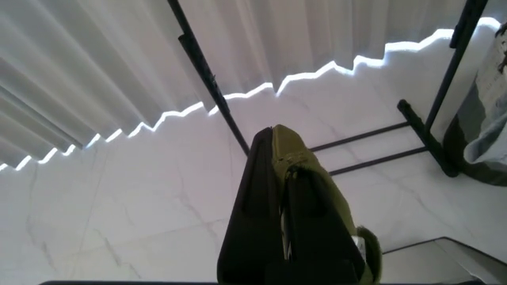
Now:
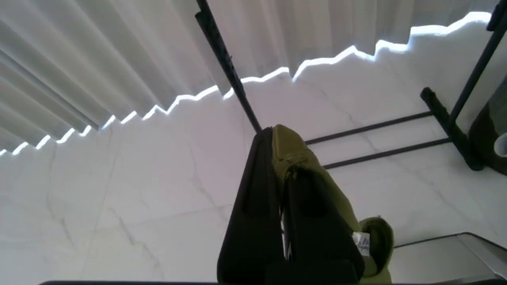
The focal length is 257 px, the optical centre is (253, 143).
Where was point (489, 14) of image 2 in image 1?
[452, 32]
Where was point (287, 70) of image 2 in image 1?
[270, 85]
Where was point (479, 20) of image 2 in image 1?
[446, 36]
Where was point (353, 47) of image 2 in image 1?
[333, 62]
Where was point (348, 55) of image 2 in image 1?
[328, 70]
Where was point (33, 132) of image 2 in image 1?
[13, 153]
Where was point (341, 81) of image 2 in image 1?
[322, 95]
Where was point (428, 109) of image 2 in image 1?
[405, 120]
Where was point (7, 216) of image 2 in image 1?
out of view
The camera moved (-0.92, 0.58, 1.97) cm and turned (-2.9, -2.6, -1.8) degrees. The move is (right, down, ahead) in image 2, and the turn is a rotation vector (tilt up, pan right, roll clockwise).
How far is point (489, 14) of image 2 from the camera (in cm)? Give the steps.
Match in image 1: (452, 32)
Lens distortion: small
Corrected for the turn = (452, 32) rotated by (2.9, 2.6, 1.8) degrees = (480, 19)
Disparity in x = 480 - 489 = -9 px, too small to triangulate
Depth: about 126.7 cm
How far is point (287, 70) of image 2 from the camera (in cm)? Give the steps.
Match in image 1: (270, 85)
Lens distortion: small
Corrected for the turn = (270, 85) rotated by (2.9, 2.6, 1.8) degrees = (284, 72)
Disparity in x = 284 - 287 = -3 px, too small to triangulate
Depth: about 145.3 cm
